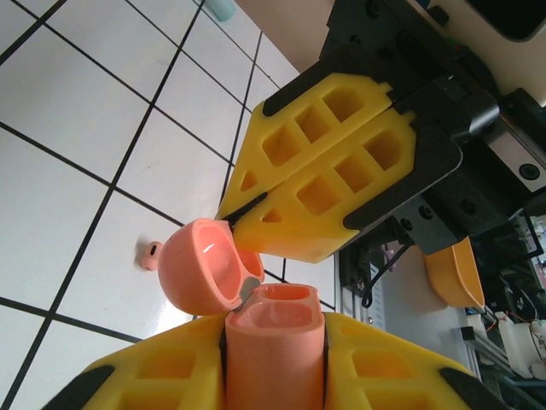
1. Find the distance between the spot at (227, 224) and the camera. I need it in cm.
9.7 cm
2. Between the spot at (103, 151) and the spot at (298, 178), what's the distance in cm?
21.7 cm
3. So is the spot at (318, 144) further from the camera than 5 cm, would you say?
yes
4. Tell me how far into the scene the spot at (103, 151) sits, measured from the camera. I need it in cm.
26.3 cm
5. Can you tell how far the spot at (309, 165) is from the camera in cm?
10.1 cm
